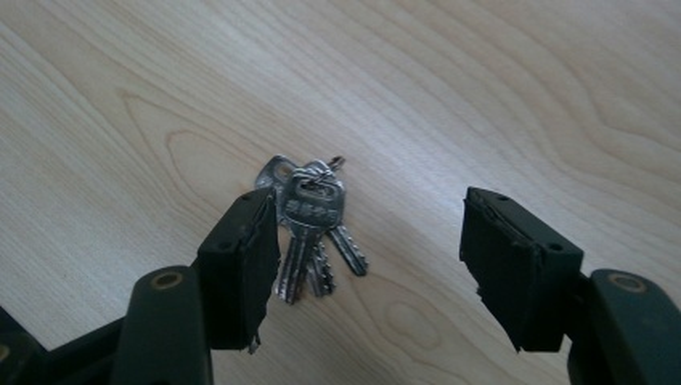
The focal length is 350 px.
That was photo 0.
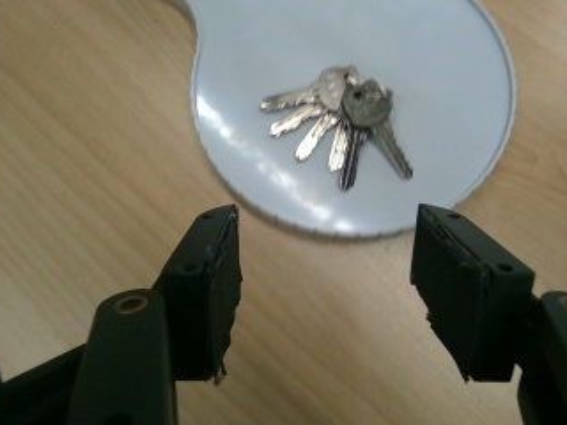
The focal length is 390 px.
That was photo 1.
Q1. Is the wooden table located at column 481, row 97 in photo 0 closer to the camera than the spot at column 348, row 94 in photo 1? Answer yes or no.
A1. Yes.

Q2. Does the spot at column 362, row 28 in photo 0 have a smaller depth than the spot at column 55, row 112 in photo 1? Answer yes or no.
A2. Yes.

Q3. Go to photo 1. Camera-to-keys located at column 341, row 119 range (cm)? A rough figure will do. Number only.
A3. 20

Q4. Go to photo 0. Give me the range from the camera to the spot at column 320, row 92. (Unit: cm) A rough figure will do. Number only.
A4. 15

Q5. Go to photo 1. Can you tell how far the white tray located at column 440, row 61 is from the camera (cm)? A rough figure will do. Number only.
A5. 20

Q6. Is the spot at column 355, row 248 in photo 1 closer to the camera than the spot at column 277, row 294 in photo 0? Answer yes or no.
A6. No.

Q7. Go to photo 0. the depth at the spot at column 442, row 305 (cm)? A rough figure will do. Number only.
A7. 14

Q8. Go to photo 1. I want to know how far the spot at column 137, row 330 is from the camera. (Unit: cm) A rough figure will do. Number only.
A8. 6

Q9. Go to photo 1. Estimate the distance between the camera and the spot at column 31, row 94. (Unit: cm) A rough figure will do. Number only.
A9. 23

